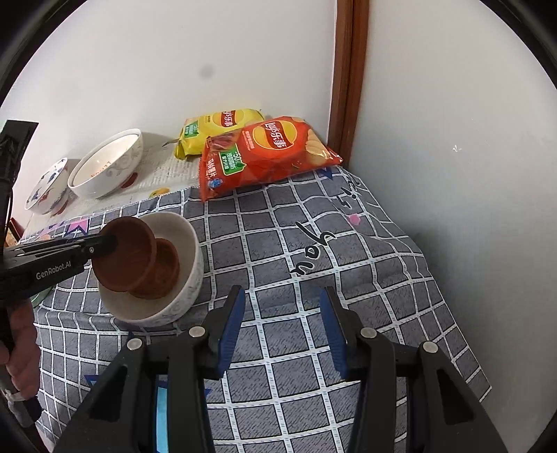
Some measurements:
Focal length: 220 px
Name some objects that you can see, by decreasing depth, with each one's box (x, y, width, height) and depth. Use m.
yellow chip bag: [174, 109, 90, 51]; 0.329 m
red chip bag: [199, 116, 143, 85]; 0.276 m
white bowl: [99, 213, 105, 114]; 0.165 m

